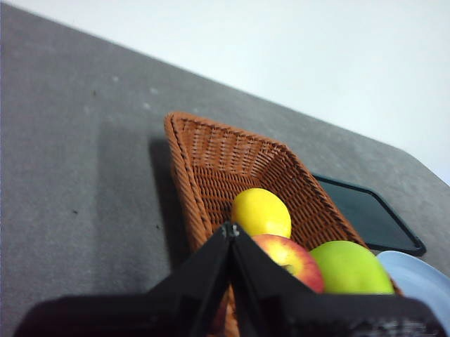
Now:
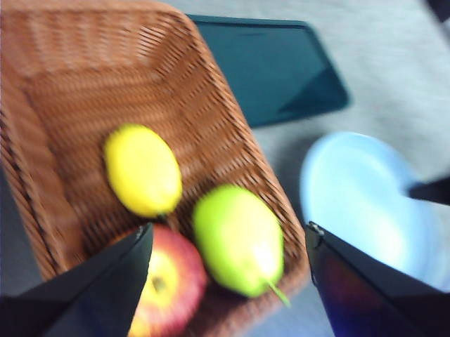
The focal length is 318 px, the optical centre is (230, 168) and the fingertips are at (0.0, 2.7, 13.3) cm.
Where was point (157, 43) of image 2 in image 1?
[266, 164]
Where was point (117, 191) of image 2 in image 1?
[243, 221]
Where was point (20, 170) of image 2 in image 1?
[192, 184]
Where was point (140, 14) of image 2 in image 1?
[261, 143]
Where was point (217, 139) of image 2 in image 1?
[312, 222]
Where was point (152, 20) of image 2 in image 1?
[267, 149]
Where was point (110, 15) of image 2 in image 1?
[242, 139]
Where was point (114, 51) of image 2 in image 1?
[238, 164]
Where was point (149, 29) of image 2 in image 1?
[263, 154]
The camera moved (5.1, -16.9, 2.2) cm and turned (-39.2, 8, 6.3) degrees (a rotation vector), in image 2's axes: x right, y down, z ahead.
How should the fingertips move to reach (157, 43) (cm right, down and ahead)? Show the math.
Match in image 1: (266, 164)
Lens distortion: small
Without the rotation = (266, 164) rotated by (39.2, -8, -6.3) degrees = (208, -100)
Disparity in y = -100 − 43 = -143 px
Pixels from centre = -100 − 168 = -268 px
Depth = (focal length × move down − pixels from centre × move ahead) ÷ disparity = (318 × (-16.9) − (-268) × 2.2) ÷ (-143) = (-5374.2 − (-589.6)) ÷ (-143) = -4784.6 ÷ (-143) = 33.5 cm
Right of the camera = (x − centre x) × depth ÷ focal length = (157 − 230) × 33.5 ÷ 318 = -7.7 cm
Down from the camera = (y − centre y) × depth ÷ focal length = (43 − 168) × 33.5 ÷ 318 = -13.2 cm
Offset = (right, down, depth) − fingertips = (-7.7, -13.2, 33.5) − (0.0, 2.7, 13.3) = (-7.7, -15.9, 20.2) cm
Between the fingers? no
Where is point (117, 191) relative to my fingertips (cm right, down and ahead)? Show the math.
Match in image 1: (243, 221)
Lens distortion: small
Without the rotation = (243, 221) rotated by (39.2, -8, -6.3) degrees = (188, -13)
Disparity in y = -13 − 191 = -204 px
Pixels from centre = -13 − 168 = -181 px
Depth = (focal length × move down − pixels from centre × move ahead) ÷ disparity = (318 × (-16.9) − (-181) × 2.2) ÷ (-204) = (-5374.2 − (-398.2)) ÷ (-204) = -4976 ÷ (-204) = 24.4 cm
Right of the camera = (x − centre x) × depth ÷ focal length = (117 − 230) × 24.4 ÷ 318 = -8.7 cm
Down from the camera = (y − centre y) × depth ÷ focal length = (191 − 168) × 24.4 ÷ 318 = 1.8 cm
Offset = (right, down, depth) − fingertips = (-8.7, 1.8, 24.4) − (0.0, 2.7, 13.3) = (-8.7, -0.9, 11.1) cm
Between the fingers? no
